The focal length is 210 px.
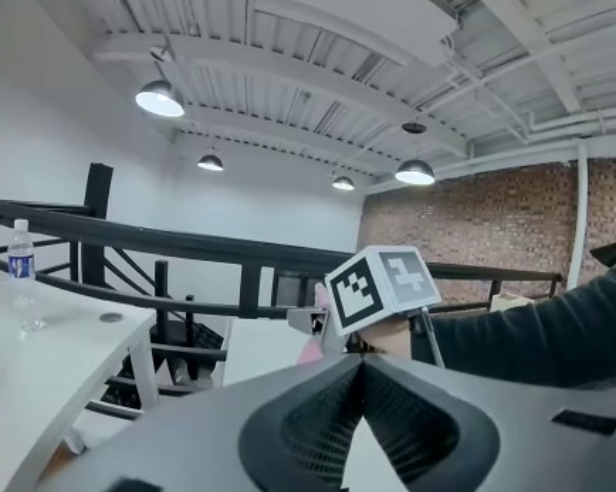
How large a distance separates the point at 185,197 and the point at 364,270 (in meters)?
6.107

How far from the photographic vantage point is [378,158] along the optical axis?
470.4 cm

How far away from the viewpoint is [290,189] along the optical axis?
5888 mm

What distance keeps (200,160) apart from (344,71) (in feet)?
10.716

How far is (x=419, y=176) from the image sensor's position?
2.502 meters

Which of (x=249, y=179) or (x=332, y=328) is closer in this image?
(x=332, y=328)

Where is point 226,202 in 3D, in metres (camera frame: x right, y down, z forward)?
(-2.116, -1.112, 5.516)

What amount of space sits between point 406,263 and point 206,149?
6.251m

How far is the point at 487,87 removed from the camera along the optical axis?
151.6cm

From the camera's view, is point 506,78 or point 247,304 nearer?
point 247,304

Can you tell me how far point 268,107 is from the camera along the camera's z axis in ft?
12.058

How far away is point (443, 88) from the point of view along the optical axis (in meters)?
2.099

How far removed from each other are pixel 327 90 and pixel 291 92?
0.980 metres

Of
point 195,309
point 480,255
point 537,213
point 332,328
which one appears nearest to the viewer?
point 332,328

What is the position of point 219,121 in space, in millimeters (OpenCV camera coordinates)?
(-1864, -2443, 3967)

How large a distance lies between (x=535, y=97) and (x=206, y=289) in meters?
7.238

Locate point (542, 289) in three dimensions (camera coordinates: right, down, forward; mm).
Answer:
(3336, 669, 1881)

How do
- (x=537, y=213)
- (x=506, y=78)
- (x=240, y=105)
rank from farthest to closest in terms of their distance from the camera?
(x=240, y=105) > (x=537, y=213) > (x=506, y=78)

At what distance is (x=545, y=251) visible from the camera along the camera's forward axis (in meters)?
1.817

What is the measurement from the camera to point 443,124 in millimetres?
2793

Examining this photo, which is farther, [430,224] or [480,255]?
[430,224]

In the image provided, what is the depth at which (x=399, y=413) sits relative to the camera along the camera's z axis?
69mm

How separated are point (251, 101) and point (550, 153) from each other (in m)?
4.951
